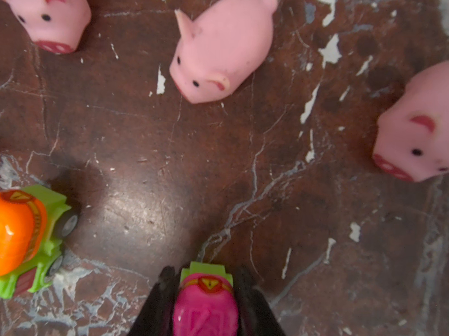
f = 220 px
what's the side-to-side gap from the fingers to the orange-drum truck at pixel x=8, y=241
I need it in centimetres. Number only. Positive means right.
-7.4
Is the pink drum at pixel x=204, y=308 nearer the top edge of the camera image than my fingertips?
no
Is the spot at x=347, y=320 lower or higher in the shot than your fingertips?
lower
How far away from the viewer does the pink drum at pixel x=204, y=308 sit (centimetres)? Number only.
7.4
